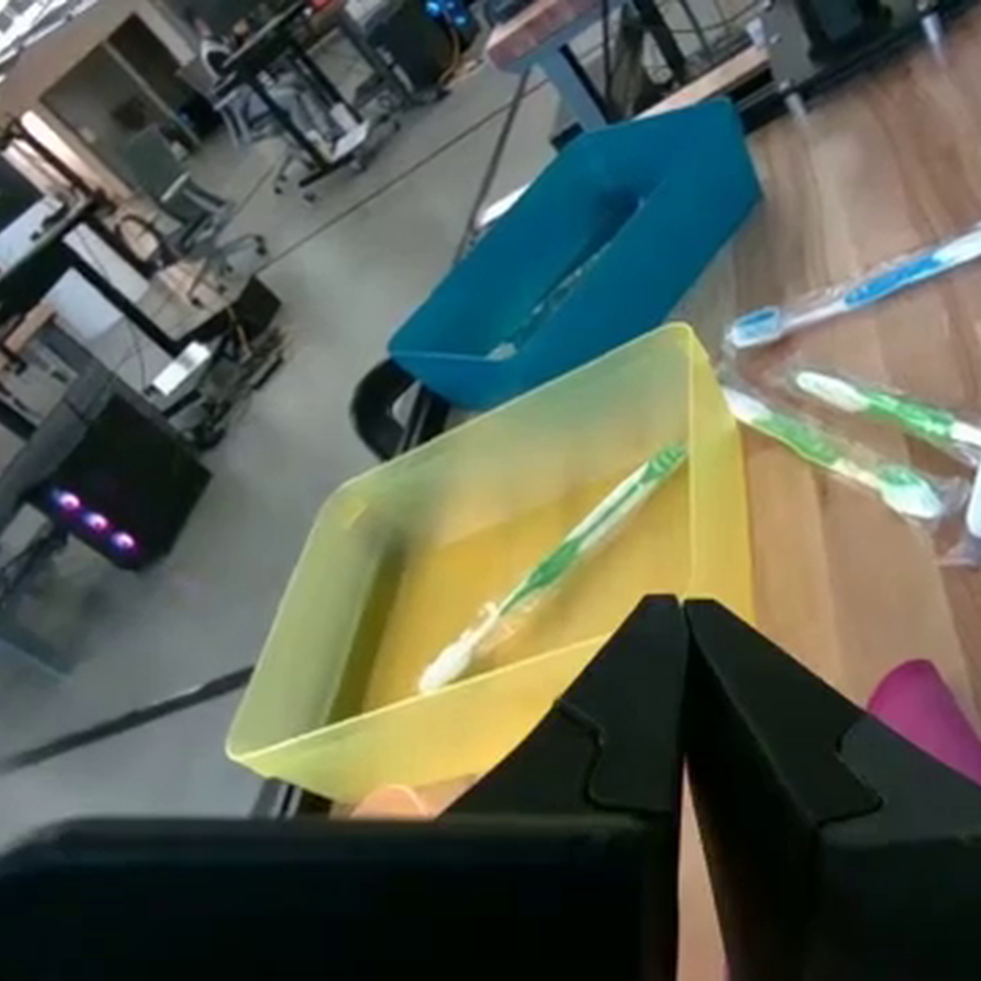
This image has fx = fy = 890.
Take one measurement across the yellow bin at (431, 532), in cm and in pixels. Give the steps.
Physical span ≈ 28.1 cm
Edge pixels: (235, 717), (739, 465)
Span in the image = √((739 − 235)² + (717 − 465)²) = 563 px
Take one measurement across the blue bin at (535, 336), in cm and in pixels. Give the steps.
Physical span ≈ 29.0 cm
Edge pixels: (455, 404), (732, 107)
Span in the image = √((732 − 455)² + (404 − 107)²) = 406 px
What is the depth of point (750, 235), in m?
0.63
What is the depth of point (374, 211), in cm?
519.3
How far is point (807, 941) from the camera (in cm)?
6.3
